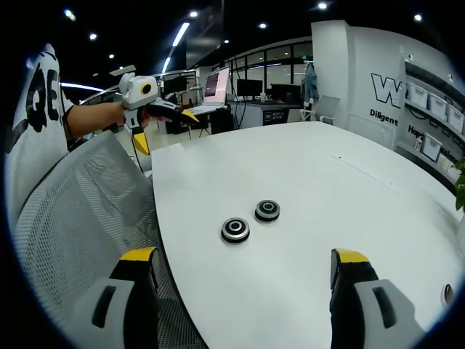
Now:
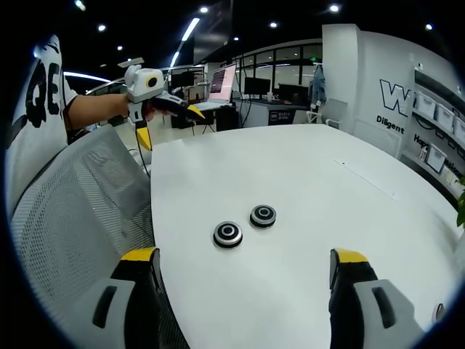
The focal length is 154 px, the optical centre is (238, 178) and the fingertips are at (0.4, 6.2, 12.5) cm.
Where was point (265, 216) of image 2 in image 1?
[269, 210]
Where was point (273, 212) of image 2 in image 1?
[277, 206]
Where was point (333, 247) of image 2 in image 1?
[334, 247]
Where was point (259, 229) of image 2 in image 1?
[265, 223]
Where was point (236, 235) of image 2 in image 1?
[243, 230]
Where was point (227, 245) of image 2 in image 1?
[234, 240]
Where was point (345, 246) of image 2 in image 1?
[346, 246]
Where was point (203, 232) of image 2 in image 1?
[209, 229]
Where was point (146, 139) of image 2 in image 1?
[144, 144]
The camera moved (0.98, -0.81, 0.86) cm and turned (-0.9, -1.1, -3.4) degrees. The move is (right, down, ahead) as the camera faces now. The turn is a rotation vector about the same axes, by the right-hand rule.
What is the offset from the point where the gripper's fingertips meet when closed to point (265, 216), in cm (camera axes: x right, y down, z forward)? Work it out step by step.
Same point in image 1: (269, 210)
Lens distortion: small
With the camera's turn undone = (269, 210) rotated by (0.9, 1.1, 3.4) degrees = (270, 209)
Parallax in y = 209 - 216 = -7 px, too small to triangulate
Estimated depth ~ 24.5 cm
Right of the camera ~ 4.4 cm
Down from the camera ~ 6.3 cm
Offset = (right, down, depth) - fingertips = (4.4, 6.3, 24.5) - (0.4, 6.2, 12.5) = (4.0, 0.1, 12.0) cm
Between the fingers? no
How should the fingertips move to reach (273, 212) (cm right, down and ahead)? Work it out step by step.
Same point in image 1: (277, 206)
Lens distortion: small
With the camera's turn undone = (277, 206) rotated by (0.9, 1.1, 3.4) degrees = (278, 206)
Parallax in y = 206 - 212 = -6 px, too small to triangulate
Estimated depth ~ 25.5 cm
Right of the camera ~ 5.9 cm
Down from the camera ~ 5.9 cm
Offset = (right, down, depth) - fingertips = (5.9, 5.9, 25.5) - (0.4, 6.2, 12.5) = (5.5, -0.3, 13.0) cm
Between the fingers? no
